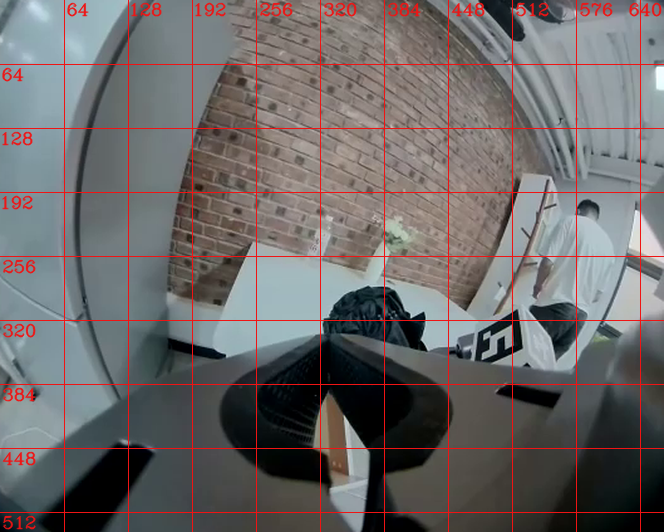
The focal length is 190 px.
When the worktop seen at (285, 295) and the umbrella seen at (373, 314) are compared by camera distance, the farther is the worktop.
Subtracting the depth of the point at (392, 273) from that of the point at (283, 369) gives -1012 millimetres.
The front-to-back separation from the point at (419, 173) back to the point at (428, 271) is 301 millimetres.
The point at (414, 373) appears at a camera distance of 68 millimetres.
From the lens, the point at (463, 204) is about 1057 millimetres away.
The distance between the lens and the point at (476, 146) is 913 millimetres.
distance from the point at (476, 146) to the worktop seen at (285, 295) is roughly 1419 millimetres
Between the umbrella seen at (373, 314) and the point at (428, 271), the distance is 1168 millimetres.
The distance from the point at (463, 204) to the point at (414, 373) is 1362 millimetres.
